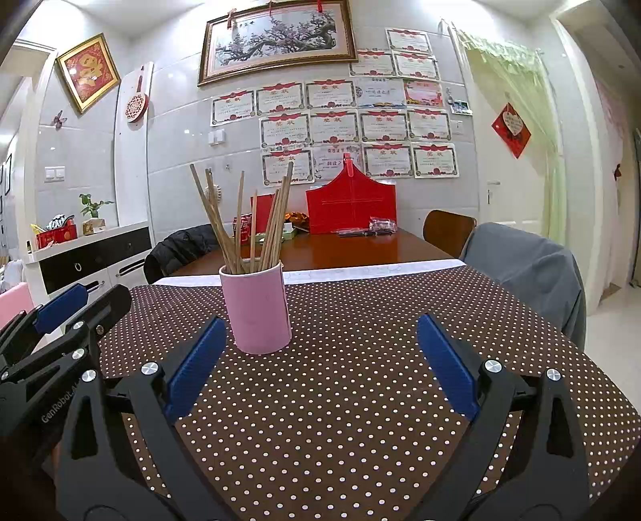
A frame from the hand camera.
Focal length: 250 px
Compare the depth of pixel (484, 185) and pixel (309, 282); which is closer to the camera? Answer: In this photo, of pixel (484, 185) and pixel (309, 282), the one closer to the camera is pixel (309, 282).
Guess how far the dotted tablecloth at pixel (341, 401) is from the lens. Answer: The camera depth at the dotted tablecloth at pixel (341, 401) is 204 millimeters.
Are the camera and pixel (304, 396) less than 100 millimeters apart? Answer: No.
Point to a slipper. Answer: This image doesn't seem to have a slipper in it.
